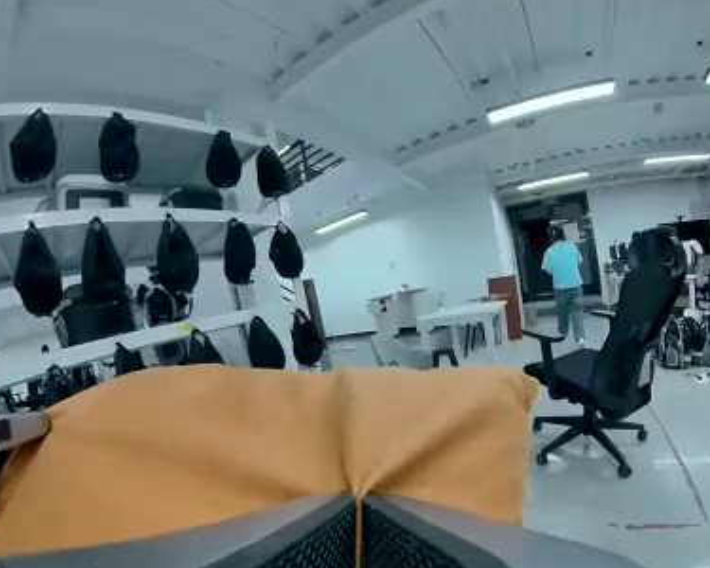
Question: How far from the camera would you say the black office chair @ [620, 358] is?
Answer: Close to 870 mm.

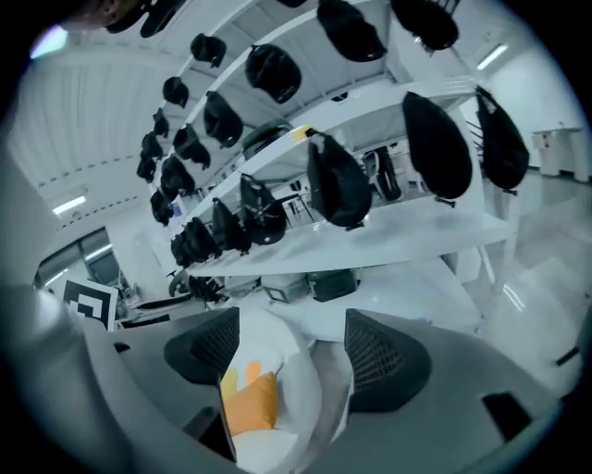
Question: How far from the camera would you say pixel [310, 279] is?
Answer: Close to 828 mm.

